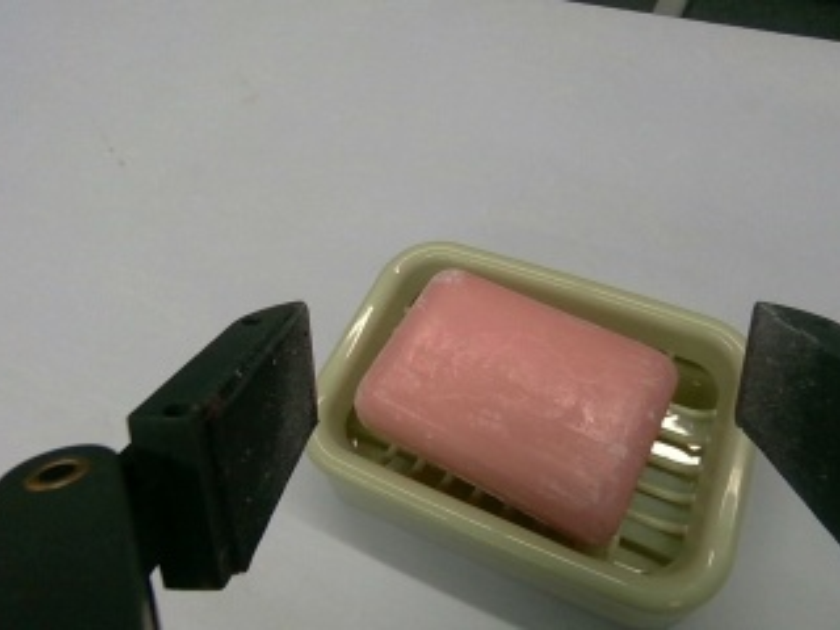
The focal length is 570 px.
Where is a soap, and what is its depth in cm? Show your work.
Location: (521, 395)
Opposite edges: (393, 334), (644, 459)
Apparent span = √((644 − 393)² + (459 − 334)²) = 280 px
True span ≈ 7.4 cm
Depth = focal length × true span ÷ apparent span = 570 × 7.4 ÷ 280 = 15.1 cm
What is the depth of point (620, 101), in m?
0.267
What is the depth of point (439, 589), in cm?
16.7
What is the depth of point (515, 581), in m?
0.165
